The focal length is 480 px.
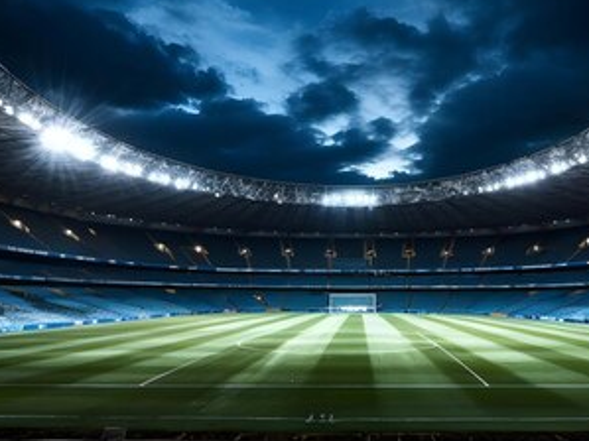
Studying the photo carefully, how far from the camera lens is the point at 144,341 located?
24995mm

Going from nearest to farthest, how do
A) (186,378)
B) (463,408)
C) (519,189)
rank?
(463,408), (186,378), (519,189)

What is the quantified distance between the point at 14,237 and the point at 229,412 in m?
38.8

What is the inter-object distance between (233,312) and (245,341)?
33.1 metres

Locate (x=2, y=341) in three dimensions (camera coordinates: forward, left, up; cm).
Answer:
(2689, 1449, -602)

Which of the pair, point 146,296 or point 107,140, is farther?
point 146,296

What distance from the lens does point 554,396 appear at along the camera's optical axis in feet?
36.6

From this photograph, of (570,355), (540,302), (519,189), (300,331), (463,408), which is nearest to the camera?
(463,408)

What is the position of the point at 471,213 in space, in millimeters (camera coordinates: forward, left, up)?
(49521, -19202, 829)

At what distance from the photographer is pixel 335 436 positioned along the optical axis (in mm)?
8117

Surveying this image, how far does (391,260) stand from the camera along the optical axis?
6262cm

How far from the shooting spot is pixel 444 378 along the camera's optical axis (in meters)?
13.8

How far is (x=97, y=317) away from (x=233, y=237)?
24972mm

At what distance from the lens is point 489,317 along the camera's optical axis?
44799mm

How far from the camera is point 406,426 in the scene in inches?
359

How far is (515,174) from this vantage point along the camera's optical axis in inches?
1454

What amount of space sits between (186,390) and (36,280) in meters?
36.9

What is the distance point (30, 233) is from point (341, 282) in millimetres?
34161

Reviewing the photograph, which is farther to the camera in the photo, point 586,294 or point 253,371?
point 586,294

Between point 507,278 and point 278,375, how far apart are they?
46429mm

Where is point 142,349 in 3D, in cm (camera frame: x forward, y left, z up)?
(2162, 619, -536)

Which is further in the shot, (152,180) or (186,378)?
(152,180)

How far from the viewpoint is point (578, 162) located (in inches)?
1192
